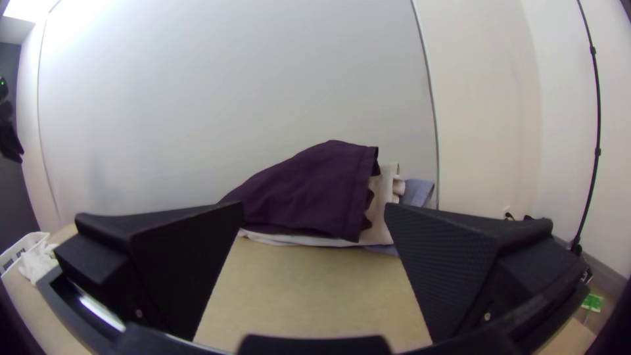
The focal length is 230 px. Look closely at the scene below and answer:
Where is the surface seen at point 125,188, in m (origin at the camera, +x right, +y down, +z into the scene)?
(-0.707, 0.140, 0.609)

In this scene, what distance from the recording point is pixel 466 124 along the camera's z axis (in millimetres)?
696

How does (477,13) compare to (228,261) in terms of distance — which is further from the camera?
(477,13)

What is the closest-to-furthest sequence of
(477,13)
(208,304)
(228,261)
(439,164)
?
(208,304) < (228,261) < (477,13) < (439,164)

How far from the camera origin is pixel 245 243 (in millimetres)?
365

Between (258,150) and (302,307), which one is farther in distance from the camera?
(258,150)

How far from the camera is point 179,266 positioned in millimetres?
54

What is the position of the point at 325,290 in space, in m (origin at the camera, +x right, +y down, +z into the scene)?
(0.012, 0.169, 0.236)

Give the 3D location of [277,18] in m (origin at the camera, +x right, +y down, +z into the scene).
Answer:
(-0.116, -0.402, 0.594)

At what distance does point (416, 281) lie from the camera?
0.072m

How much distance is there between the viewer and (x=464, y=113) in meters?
0.688

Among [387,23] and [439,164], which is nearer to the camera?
[387,23]

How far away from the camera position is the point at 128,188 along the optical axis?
61.1 centimetres

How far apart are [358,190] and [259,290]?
18.2 cm

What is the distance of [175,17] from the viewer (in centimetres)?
54.0

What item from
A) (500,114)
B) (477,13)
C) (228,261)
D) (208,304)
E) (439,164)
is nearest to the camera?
(208,304)

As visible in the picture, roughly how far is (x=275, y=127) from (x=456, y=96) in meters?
0.643

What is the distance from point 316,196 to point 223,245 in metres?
0.221

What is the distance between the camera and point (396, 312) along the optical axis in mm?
178

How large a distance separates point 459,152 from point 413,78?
1.117ft

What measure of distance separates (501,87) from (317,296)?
776mm

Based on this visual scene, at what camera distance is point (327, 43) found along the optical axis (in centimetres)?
63.0

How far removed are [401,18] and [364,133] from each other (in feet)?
1.415
